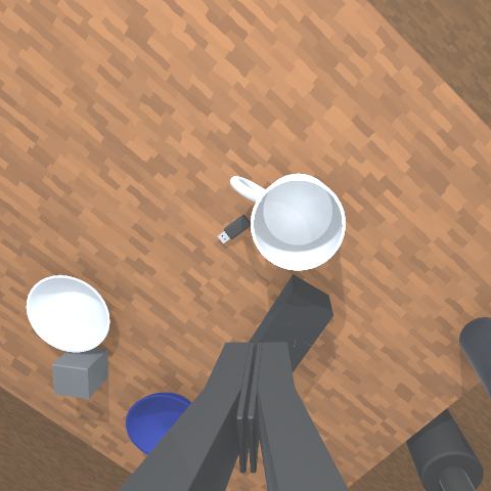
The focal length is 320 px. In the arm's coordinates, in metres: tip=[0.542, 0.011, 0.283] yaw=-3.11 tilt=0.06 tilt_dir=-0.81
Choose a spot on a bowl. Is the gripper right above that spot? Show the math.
Bowl: at (68, 313)
Going straight down, the gripper lands at: (286, 217)
Offset right in the image: about -0.302 m
Offset up in the image: about -0.132 m
Image right, in the arm's axes = (cos(yaw), sin(yaw)) = (cos(-3.11), sin(-3.11)) = (-1.000, -0.032)
Image up, in the arm's axes = (-sin(yaw), cos(yaw)) = (0.032, -1.000)
Move = offset right * image right + offset up * image up = -0.302 * (-1.000, -0.032) + (-0.132) * (0.032, -1.000) = (0.298, 0.142) m
New position = tip + move = (0.542, 0.011) + (0.298, 0.142) = (0.840, 0.153) m
Distance to move = sqrt(0.298^2 + 0.142^2) = 0.330 m
Lined up (within 0.02 m)? 0.330 >= 0.02, so no
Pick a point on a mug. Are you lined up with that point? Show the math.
Mug: at (295, 220)
Going straight down, the gripper lands at: (286, 217)
Offset right in the image: about 0.011 m
Offset up in the image: about -0.004 m
Image right, in the arm's axes = (cos(yaw), sin(yaw)) = (cos(-3.11), sin(-3.11)) = (-1.000, -0.032)
Image up, in the arm's axes = (-sin(yaw), cos(yaw)) = (0.032, -1.000)
Move = offset right * image right + offset up * image up = 0.011 * (-1.000, -0.032) + (-0.004) * (0.032, -1.000) = (-0.011, 0.004) m
New position = tip + move = (0.542, 0.011) + (-0.011, 0.004) = (0.531, 0.015) m
Distance to move = sqrt((-0.011)^2 + 0.004^2) = 0.012 m
Lined up (within 0.02 m)? 0.012 < 0.02, so yes
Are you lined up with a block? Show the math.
Block: at (296, 319)
Going straight down, the gripper lands at: (286, 217)
Offset right in the image: about 0.012 m
Offset up in the image: about -0.110 m
Image right, in the arm's axes = (cos(yaw), sin(yaw)) = (cos(-3.11), sin(-3.11)) = (-1.000, -0.032)
Image up, in the arm's axes = (-sin(yaw), cos(yaw)) = (0.032, -1.000)
Move = offset right * image right + offset up * image up = 0.012 * (-1.000, -0.032) + (-0.110) * (0.032, -1.000) = (-0.016, 0.110) m
New position = tip + move = (0.542, 0.011) + (-0.016, 0.110) = (0.526, 0.121) m
Distance to move = sqrt((-0.016)^2 + 0.110^2) = 0.111 m
Lined up (within 0.02 m)? 0.111 >= 0.02, so no
